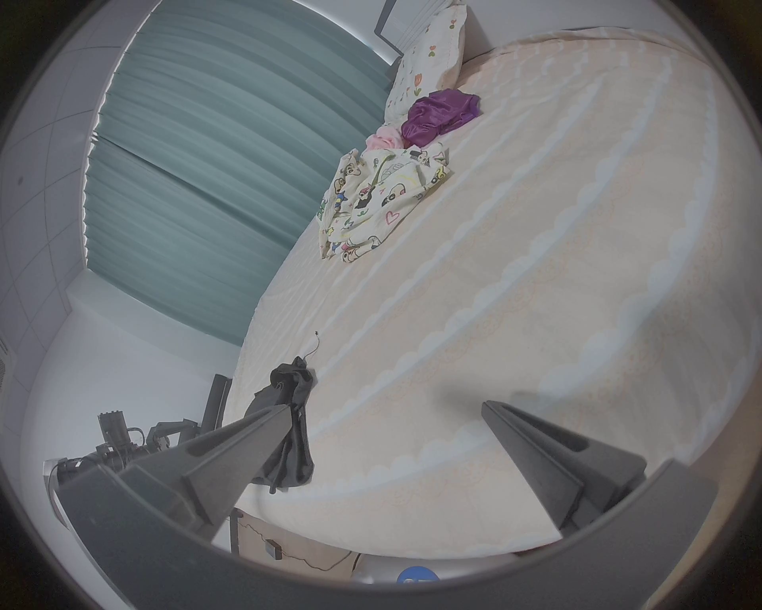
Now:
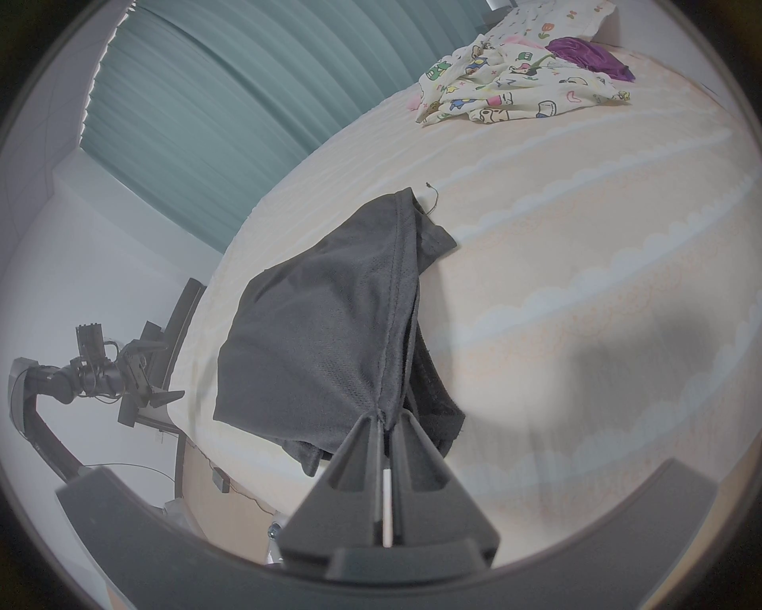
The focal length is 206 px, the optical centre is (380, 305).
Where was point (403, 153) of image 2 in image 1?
[316, 291]
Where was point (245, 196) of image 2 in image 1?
[247, 296]
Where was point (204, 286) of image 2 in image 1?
[229, 380]
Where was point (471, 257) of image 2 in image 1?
[320, 390]
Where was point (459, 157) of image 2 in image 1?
[331, 305]
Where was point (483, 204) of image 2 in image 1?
[329, 353]
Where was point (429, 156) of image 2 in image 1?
[323, 300]
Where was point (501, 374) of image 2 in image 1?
[319, 448]
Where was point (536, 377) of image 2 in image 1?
[326, 450]
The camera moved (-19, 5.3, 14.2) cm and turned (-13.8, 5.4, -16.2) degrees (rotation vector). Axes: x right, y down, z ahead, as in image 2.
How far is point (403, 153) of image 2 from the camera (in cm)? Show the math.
Same point in image 1: (316, 291)
Lens distortion: too large to triangulate
Estimated depth: about 27.0 cm
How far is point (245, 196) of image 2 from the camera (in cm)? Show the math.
Same point in image 1: (247, 296)
Lens distortion: too large to triangulate
Estimated depth: about 157.3 cm
